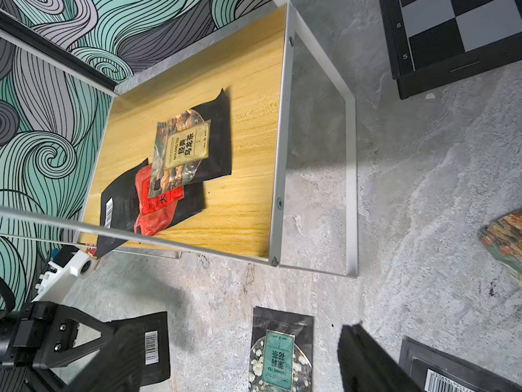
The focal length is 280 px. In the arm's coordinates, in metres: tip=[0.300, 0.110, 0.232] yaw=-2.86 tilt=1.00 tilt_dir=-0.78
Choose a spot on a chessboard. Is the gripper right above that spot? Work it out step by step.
Chessboard: pixel (486, 0)
Spot straight below the gripper: (384, 312)
Offset right in the picture ≈ 0.132 m
Offset up in the picture ≈ 0.246 m
Picture right, in the arm's axes = (cos(yaw), sin(yaw)) = (cos(-2.86), sin(-2.86)) = (-0.961, -0.278)
Picture up, in the arm's axes = (-sin(yaw), cos(yaw)) = (0.278, -0.961)
Move = offset right × picture right + offset up × picture up = 0.132 × (-0.961, -0.278) + 0.246 × (0.278, -0.961) = (-0.058, -0.273) m
Target = tip + move = (0.300, 0.110) + (-0.058, -0.273) = (0.242, -0.163) m
Distance to move = √((-0.058)² + (-0.273)²) = 0.279 m
Lined up (within 0.02 m)? 0.279 ≥ 0.02, so no
